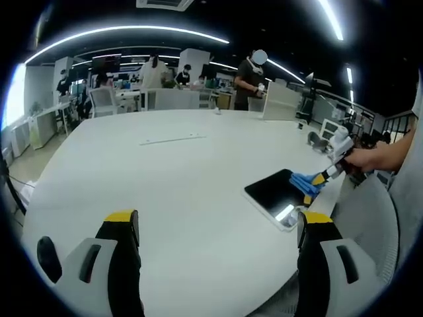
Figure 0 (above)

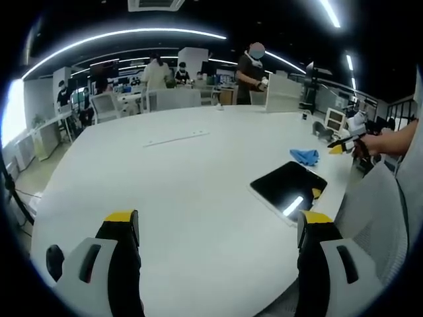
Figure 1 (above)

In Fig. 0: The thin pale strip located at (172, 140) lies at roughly 63.5 centimeters from the camera.
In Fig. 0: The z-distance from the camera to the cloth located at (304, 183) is 37.4 centimeters.
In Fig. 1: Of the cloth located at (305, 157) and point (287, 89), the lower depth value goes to the cloth located at (305, 157).
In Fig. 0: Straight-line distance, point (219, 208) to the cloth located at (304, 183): 28.2 centimeters.
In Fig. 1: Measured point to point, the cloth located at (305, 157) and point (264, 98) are 133.3 centimeters apart.
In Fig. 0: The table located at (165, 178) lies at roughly 37.5 centimeters from the camera.
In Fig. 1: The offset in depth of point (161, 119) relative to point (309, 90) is -139.9 centimeters.
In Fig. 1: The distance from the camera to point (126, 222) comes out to 7.3 centimeters.
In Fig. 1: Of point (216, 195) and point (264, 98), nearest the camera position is point (216, 195).
